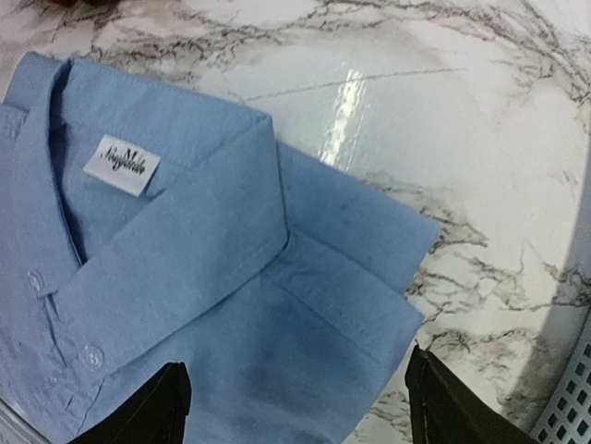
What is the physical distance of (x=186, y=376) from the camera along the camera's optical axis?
8.8cm

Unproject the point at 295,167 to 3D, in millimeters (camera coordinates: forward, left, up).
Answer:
(132, -3, 21)

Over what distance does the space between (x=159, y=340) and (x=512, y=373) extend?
0.177 meters

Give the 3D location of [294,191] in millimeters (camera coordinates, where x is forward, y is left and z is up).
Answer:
(133, -3, 12)

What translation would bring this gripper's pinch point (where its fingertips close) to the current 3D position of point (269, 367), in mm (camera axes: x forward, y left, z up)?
(38, 10, -14)

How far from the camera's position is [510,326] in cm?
12.9

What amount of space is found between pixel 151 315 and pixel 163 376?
0.038 m

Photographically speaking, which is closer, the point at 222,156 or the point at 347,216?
the point at 222,156

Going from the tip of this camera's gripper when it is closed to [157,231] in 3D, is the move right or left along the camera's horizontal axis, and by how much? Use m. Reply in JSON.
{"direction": "left", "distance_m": 0.049}

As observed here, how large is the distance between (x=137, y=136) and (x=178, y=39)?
0.066 m

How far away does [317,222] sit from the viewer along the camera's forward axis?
0.444 feet

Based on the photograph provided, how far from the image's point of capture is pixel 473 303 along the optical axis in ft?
0.433

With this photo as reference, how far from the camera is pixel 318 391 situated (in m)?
0.130

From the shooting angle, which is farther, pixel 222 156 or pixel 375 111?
pixel 375 111

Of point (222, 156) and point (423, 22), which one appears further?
point (423, 22)

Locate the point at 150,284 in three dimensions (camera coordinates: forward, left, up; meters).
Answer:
(0.112, 0.052, -0.025)

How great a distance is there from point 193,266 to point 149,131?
0.198ft

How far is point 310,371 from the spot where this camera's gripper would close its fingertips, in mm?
41

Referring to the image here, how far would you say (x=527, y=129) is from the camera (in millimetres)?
127

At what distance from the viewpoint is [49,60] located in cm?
14.3

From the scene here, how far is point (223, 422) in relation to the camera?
0.132 m

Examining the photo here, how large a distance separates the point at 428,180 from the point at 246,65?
0.102 meters

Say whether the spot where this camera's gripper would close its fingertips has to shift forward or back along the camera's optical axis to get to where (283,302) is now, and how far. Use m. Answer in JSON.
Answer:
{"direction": "forward", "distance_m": 0.037}

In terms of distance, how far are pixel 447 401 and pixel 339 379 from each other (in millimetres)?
73

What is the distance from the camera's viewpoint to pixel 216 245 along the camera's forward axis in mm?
113
